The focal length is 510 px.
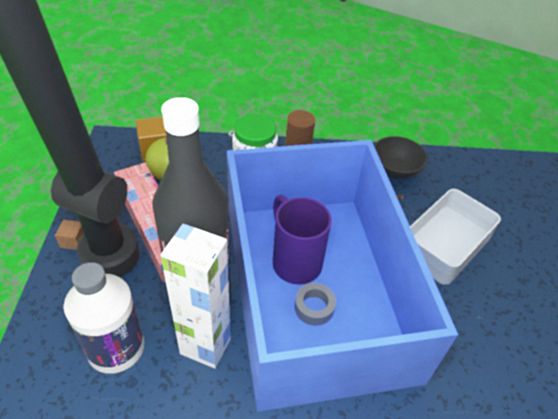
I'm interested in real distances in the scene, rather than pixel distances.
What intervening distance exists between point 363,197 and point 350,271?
4.42 inches

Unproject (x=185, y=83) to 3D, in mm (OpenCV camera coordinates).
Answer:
(-456, -614, 2477)

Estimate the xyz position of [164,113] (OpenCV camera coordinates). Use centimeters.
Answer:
(-9.7, -8.1, 42.8)

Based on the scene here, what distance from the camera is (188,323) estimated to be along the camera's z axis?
1.762ft

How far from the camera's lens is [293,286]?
2.207ft

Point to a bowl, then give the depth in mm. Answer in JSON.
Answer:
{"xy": [401, 156], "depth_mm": 854}

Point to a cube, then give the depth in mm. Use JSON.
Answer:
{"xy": [69, 234], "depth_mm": 680}

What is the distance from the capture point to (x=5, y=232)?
5.949ft

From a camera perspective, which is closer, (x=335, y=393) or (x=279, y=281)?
(x=335, y=393)

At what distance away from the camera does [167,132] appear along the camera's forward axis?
442mm

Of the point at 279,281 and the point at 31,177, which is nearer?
the point at 279,281

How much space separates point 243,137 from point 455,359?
0.395 metres

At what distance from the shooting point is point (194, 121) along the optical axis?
0.434 metres

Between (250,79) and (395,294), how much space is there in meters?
2.060

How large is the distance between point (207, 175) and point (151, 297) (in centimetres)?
24.2

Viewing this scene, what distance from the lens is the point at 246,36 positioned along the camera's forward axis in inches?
110.45

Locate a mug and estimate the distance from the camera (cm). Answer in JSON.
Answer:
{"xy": [298, 252], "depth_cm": 62.3}

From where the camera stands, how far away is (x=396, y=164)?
0.845m

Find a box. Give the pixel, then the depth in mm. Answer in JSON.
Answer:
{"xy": [198, 293], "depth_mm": 483}

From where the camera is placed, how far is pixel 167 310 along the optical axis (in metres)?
0.643
